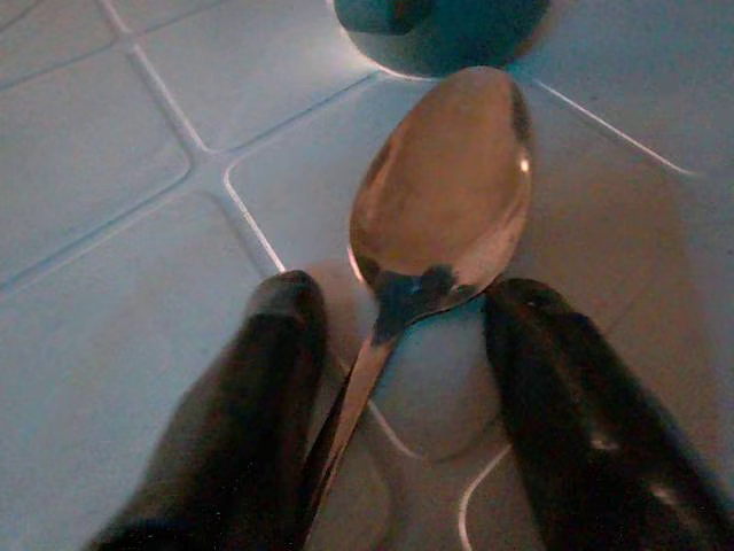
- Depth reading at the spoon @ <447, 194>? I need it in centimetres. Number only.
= 10.8
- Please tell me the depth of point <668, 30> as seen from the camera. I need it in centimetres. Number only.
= 14.0
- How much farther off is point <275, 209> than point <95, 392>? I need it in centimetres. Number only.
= 2.3
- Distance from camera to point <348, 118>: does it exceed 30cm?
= no
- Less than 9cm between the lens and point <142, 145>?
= no
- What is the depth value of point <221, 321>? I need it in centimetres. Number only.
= 9.6
